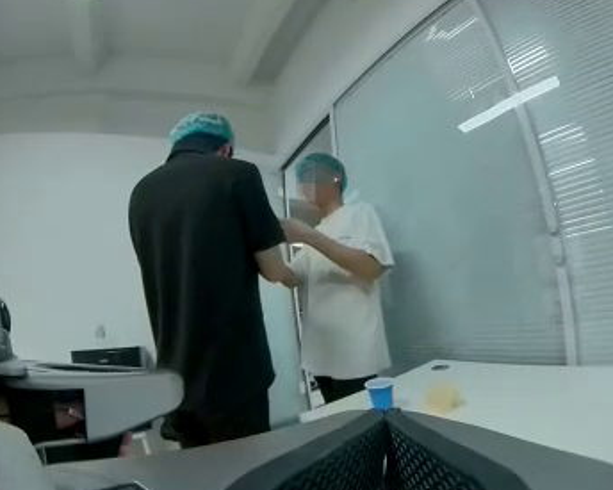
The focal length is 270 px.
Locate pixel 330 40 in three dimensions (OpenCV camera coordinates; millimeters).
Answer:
(95, -1619, 1901)

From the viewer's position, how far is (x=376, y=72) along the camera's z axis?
138.5 cm

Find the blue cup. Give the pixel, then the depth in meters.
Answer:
(380,392), 0.552 meters

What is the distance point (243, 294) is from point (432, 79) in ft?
3.853

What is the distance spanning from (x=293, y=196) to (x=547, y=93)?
84.31 inches

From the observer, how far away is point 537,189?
0.634 meters

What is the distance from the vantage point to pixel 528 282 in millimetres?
648

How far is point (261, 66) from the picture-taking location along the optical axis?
268.2cm

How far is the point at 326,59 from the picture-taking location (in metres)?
1.913

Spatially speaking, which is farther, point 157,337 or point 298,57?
point 298,57

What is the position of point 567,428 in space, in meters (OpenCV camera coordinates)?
(0.420, 0.317, 0.249)

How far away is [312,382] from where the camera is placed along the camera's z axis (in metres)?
2.182

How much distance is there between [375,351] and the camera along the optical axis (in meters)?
0.951

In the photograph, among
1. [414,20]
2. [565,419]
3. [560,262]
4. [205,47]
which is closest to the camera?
[565,419]

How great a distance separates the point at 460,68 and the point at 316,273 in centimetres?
105.2

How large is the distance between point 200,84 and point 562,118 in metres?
2.892

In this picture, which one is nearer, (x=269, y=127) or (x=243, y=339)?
(x=243, y=339)

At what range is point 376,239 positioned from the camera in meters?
1.005
